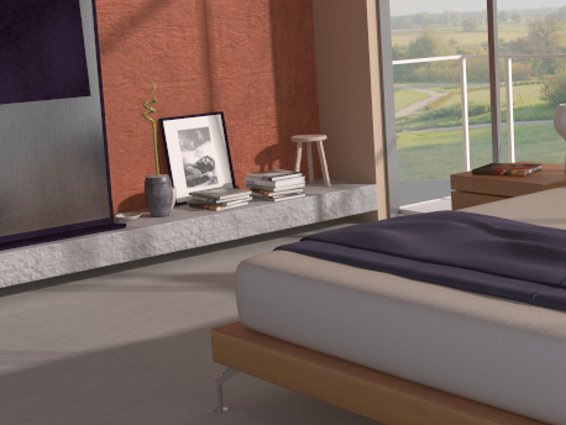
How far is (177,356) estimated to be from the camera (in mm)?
4785

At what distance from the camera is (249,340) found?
12.7ft

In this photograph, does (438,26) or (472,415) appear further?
(438,26)

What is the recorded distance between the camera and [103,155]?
628cm

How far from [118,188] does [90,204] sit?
0.64 metres

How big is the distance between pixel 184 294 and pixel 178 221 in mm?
733

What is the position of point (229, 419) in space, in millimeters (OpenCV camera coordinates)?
(-186, 735, 3983)

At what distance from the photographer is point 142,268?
655 cm

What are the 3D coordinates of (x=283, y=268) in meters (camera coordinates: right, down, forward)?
(0.00, 0.19, 3.76)

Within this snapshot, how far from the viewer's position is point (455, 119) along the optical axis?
24.0m

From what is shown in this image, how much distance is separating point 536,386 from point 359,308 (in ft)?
2.37

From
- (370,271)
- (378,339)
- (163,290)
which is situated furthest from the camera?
(163,290)

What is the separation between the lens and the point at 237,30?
727 centimetres

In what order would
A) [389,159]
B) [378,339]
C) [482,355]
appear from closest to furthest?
1. [482,355]
2. [378,339]
3. [389,159]

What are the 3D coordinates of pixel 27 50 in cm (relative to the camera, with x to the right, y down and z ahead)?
(-135, -87, 601)

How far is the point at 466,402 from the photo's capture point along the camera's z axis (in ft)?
10.1

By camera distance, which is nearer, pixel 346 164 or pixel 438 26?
pixel 346 164

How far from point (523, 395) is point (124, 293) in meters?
3.44

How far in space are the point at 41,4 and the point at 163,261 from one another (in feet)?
5.47

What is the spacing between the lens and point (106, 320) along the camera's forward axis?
546 cm

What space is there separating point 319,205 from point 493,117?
128 cm

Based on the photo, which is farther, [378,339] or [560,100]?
[560,100]

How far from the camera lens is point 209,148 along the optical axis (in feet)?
23.5
